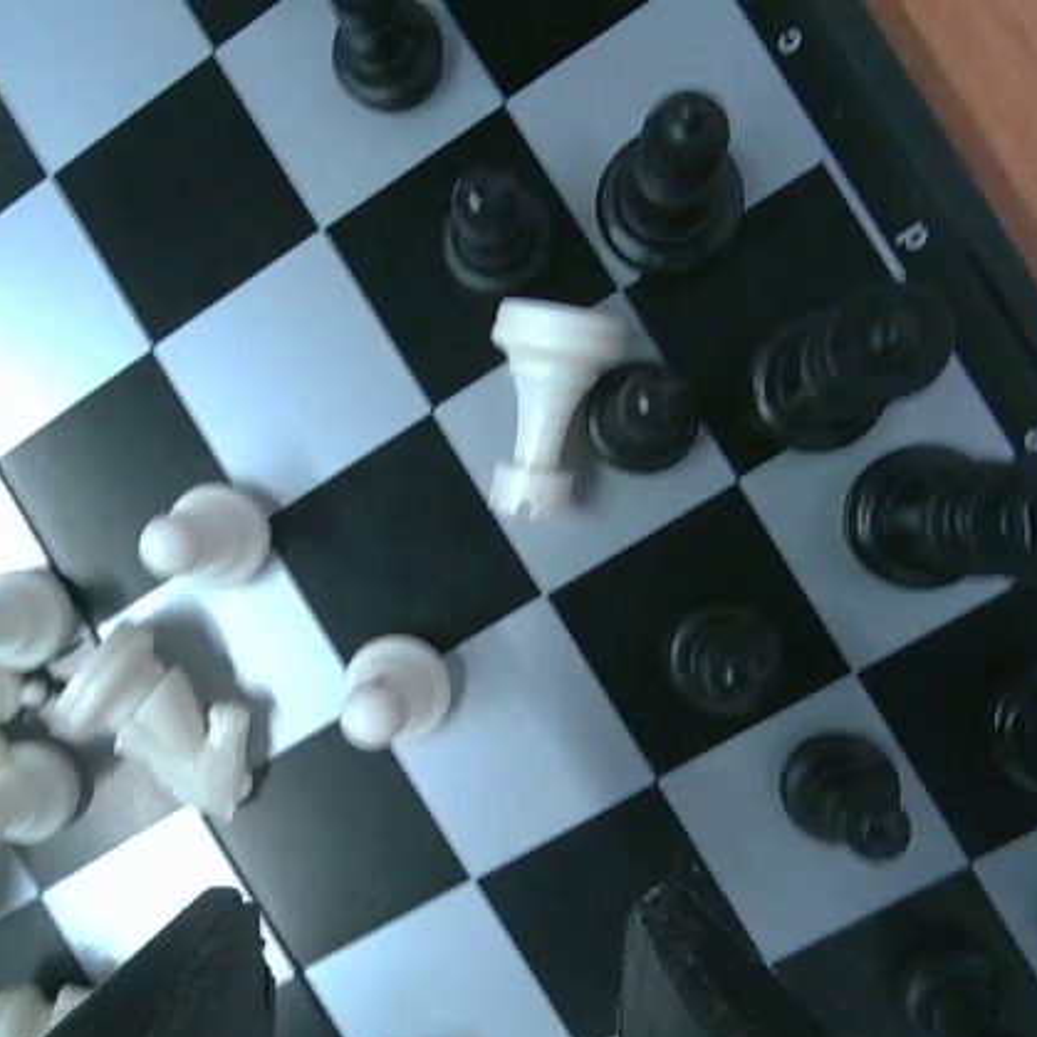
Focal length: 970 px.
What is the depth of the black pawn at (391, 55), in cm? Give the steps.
Actual span ~ 1.5 cm
Opposite edges: (332, 55), (441, 55)
Span in pixels = 441 - 332 = 109 px
Depth = focal length * actual span / span in pixels = 970 * 1.5 / 109 = 13.3 cm
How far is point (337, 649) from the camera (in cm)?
14.7
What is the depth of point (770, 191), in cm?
13.2
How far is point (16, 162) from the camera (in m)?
0.149
